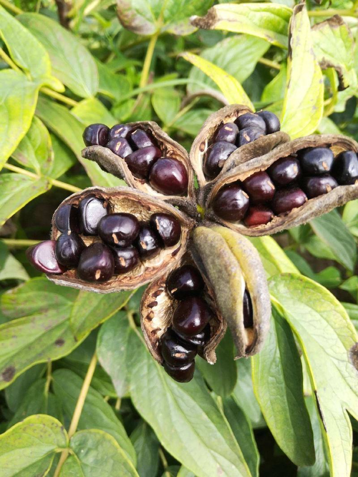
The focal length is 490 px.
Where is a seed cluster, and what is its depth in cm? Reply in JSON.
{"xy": [112, 243], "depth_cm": 10.8}
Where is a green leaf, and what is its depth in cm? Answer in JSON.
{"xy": [283, 393], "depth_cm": 14.2}
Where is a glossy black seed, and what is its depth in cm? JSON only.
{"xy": [119, 229], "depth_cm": 10.6}
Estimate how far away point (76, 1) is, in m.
0.201
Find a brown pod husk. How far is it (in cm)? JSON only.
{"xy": [143, 214], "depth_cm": 11.8}
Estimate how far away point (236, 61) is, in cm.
19.0
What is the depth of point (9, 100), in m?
0.149
